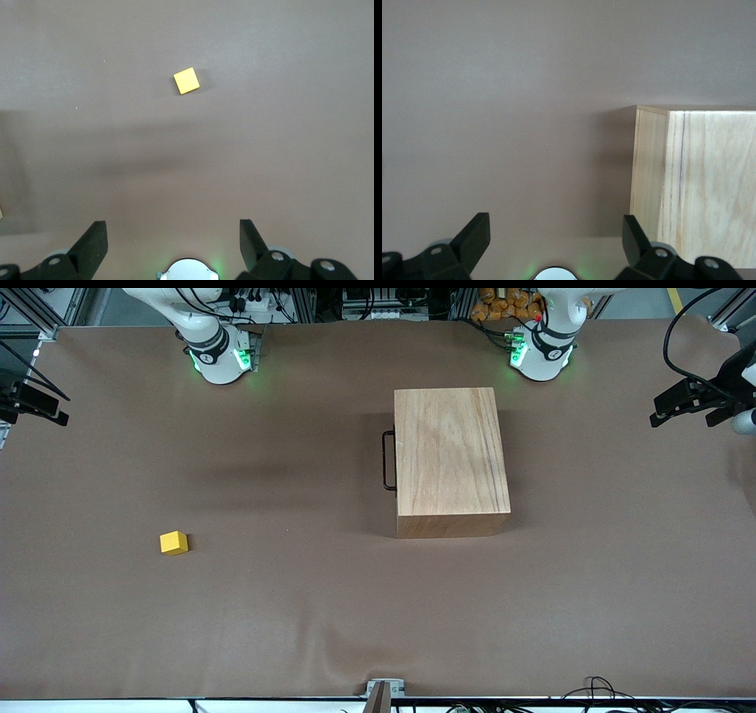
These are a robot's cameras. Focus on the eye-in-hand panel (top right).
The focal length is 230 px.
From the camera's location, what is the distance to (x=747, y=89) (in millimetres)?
622

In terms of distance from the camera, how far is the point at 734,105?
0.63 metres

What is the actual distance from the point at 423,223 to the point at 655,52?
2.748 ft

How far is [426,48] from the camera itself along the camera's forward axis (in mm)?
585

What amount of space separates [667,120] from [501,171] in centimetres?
46.9

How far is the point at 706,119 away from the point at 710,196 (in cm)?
15.9

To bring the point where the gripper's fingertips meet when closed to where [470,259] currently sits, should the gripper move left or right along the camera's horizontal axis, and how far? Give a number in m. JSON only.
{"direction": "left", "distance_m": 0.046}

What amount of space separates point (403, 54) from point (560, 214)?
0.61m

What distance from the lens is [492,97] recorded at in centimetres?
61.4

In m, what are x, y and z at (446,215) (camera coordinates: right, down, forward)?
(-0.378, 0.224, 0.683)

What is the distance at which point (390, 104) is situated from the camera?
0.61 m

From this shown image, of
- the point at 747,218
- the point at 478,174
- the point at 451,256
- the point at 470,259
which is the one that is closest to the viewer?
the point at 451,256

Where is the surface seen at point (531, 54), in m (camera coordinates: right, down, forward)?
(-0.102, -0.231, 0.593)

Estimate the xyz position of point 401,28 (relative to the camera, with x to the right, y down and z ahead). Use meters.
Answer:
(-0.434, -0.292, 0.575)

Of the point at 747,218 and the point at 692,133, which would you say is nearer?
the point at 692,133

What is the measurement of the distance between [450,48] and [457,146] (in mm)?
262

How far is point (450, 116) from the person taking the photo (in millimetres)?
623

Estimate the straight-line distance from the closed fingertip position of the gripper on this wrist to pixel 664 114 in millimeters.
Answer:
356

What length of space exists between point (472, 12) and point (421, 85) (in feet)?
0.77

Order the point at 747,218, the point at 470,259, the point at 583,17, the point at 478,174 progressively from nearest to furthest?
the point at 470,259 < the point at 747,218 < the point at 583,17 < the point at 478,174

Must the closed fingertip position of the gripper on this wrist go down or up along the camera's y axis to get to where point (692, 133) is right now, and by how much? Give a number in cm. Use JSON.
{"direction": "up", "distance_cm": 7.9}

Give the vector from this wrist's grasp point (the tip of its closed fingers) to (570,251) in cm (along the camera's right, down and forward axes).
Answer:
(0.7, 28.5, 55.1)

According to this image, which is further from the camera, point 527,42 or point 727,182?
point 527,42

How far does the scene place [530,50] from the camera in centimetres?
59.1

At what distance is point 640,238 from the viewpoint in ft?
0.39

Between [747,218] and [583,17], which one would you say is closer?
[747,218]

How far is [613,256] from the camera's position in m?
0.72
